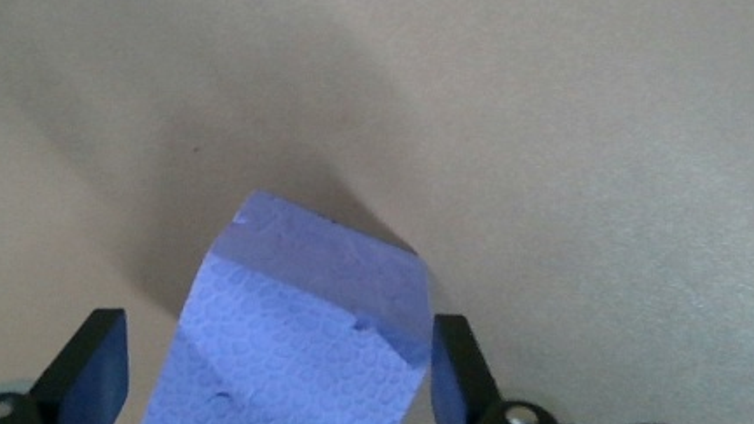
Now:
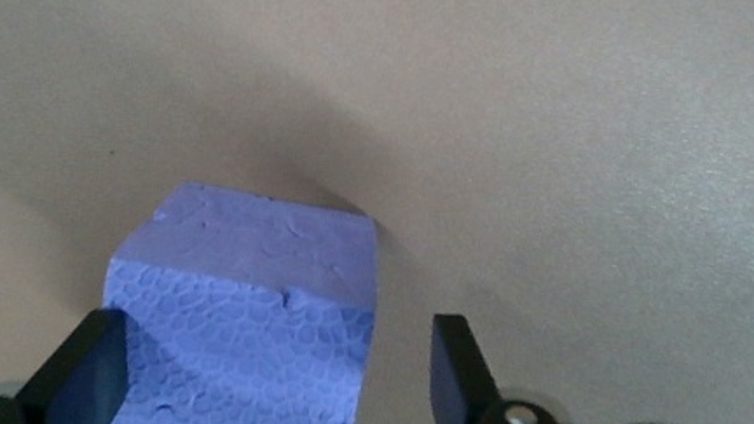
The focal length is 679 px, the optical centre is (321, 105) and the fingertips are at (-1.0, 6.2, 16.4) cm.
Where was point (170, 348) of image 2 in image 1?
[241, 343]
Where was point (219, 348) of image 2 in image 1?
[286, 353]
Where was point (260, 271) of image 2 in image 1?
[335, 291]
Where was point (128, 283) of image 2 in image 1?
[219, 278]
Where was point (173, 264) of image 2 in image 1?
[262, 269]
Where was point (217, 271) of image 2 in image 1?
[299, 284]
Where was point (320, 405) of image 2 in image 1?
[364, 422]
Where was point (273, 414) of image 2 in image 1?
[320, 421]
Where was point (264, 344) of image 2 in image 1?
[329, 358]
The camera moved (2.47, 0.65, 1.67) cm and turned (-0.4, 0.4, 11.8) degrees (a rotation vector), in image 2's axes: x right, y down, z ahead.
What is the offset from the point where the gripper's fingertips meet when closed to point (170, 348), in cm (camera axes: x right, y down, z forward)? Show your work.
Match in image 1: (241, 343)
Lens distortion: small
Without the rotation = (241, 343) rotated by (0.4, -0.4, -11.8) degrees = (286, 350)
Disparity in x = 286 - 170 = 116 px
Pixels from centre = 286 - 321 = -35 px
Depth = (focal length * move right - pixels from centre * move ahead) / disparity = (679 * 2.47 - (-35) * 1.67) / 116 = (1677.13 - (-58.45)) / 116 = 1735.58 / 116 = 15.0 cm
Right of the camera = (x - centre x) * depth / focal length = (170 - 321) * 15.0 / 679 = -3.3 cm
Down from the camera = (y - centre y) * depth / focal length = (348 - 105) * 15.0 / 679 = 5.4 cm
Offset = (right, down, depth) - fingertips = (-3.3, 5.4, 15.0) - (-1.0, 6.2, 16.4) = (-2.3, -0.8, -1.4) cm
Between the fingers? maybe
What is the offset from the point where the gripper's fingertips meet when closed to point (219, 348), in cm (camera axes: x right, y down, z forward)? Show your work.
Match in image 1: (286, 353)
Lens distortion: small
Without the rotation = (286, 353) rotated by (0.4, -0.4, -11.8) degrees = (332, 350)
Disparity in x = 332 - 219 = 113 px
Pixels from centre = 332 - 321 = 11 px
Depth = (focal length * move right - pixels from centre * move ahead) / disparity = (679 * 2.47 - 11 * 1.67) / 113 = (1677.13 - 18.37) / 113 = 1658.76 / 113 = 14.7 cm
Right of the camera = (x - centre x) * depth / focal length = (219 - 321) * 14.7 / 679 = -2.2 cm
Down from the camera = (y - centre y) * depth / focal length = (348 - 105) * 14.7 / 679 = 5.3 cm
Offset = (right, down, depth) - fingertips = (-2.2, 5.3, 14.7) - (-1.0, 6.2, 16.4) = (-1.2, -0.9, -1.7) cm
Between the fingers? maybe
